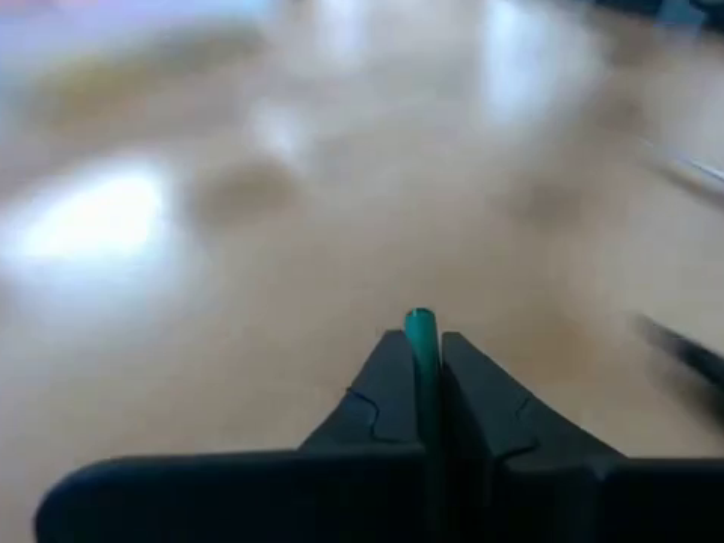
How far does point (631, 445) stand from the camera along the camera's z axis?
0.254ft

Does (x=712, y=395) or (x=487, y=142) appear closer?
(x=712, y=395)

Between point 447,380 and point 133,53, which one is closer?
point 447,380

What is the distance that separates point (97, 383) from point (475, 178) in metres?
0.100

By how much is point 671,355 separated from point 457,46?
163mm

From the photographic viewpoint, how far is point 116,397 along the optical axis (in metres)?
0.080

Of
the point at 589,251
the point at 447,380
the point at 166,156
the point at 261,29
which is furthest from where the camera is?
the point at 261,29

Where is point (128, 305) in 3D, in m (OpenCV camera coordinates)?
(-0.044, 0.006, 0.094)

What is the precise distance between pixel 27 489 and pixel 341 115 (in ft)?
0.402

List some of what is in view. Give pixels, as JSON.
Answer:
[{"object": "thin green-tipped pen", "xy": [421, 323]}]

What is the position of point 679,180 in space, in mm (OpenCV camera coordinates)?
(93, -27, 137)

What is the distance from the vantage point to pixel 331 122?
15.0 centimetres

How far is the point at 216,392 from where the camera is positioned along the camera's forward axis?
0.268ft

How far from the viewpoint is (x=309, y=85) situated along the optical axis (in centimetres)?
16.9

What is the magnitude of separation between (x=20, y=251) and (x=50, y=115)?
0.199 ft

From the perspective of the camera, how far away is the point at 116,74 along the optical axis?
0.166m

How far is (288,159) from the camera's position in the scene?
0.134 meters

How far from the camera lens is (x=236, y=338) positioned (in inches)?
3.54
